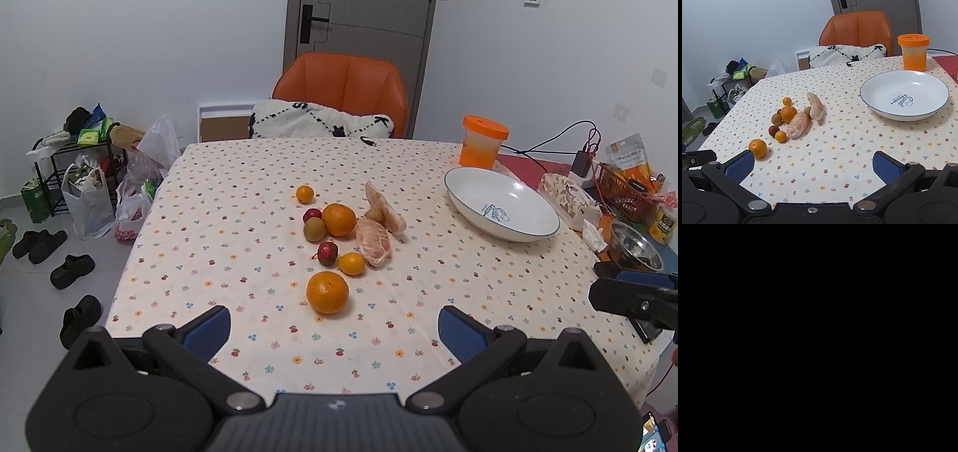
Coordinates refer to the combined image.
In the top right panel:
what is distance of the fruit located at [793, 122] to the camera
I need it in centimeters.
40.3 centimeters.
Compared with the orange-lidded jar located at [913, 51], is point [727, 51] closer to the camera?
Nope.
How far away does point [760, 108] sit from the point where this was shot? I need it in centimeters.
54.8 centimeters.
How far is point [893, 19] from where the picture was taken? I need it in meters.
1.615 meters.
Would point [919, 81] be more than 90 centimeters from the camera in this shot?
Nope.
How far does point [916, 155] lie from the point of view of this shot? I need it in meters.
0.276 meters.
